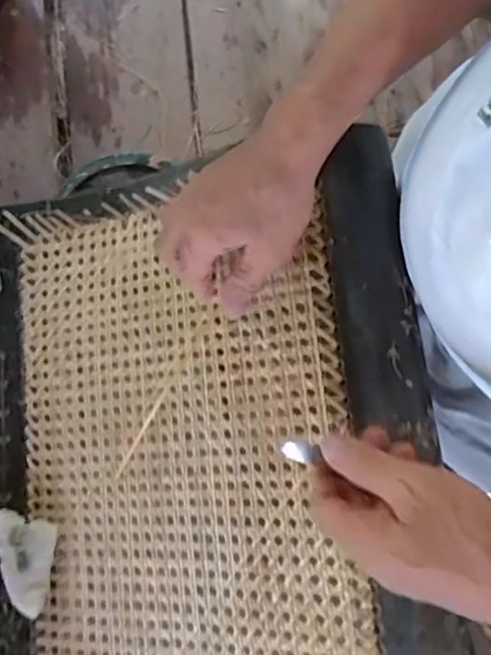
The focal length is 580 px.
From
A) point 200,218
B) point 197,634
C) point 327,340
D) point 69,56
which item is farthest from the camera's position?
point 69,56

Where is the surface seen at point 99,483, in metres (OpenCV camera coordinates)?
(-0.125, 0.128, 0.530)

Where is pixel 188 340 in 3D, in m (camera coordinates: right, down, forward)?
(-0.047, 0.007, 0.493)

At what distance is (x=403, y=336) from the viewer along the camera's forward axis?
44.8 cm

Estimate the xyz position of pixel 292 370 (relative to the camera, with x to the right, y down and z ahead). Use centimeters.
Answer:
(3.6, 2.9, 44.8)

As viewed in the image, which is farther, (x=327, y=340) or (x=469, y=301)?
(x=327, y=340)

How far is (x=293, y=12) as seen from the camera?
1.260 metres

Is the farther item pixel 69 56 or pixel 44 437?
pixel 69 56

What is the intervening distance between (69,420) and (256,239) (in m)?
0.271

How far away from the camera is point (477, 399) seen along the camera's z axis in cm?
47.4

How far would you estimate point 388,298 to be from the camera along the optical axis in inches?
17.57

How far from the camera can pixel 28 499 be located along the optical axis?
0.560m

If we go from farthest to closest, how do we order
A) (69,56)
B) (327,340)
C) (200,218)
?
(69,56)
(327,340)
(200,218)

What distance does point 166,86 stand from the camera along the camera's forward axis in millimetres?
1293

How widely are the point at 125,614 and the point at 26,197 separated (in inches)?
40.83

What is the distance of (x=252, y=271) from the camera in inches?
15.73

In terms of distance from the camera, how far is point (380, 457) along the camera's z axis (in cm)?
35.4

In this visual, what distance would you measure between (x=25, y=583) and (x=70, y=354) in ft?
0.617

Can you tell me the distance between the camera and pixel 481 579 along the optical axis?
29.9 centimetres

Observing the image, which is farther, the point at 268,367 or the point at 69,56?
the point at 69,56

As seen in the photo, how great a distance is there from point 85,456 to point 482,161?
413 millimetres

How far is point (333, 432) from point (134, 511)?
190 mm

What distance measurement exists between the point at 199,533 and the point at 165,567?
1.70 inches
